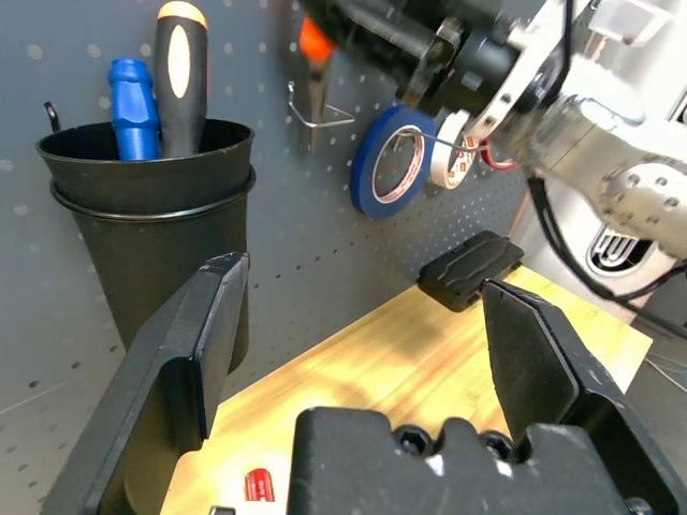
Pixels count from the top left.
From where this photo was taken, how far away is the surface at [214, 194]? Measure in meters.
approx. 0.168 m
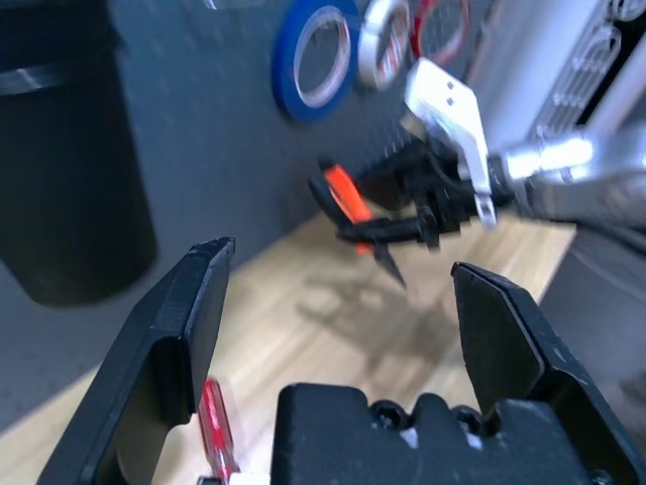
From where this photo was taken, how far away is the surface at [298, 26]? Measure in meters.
approx. 0.327 m
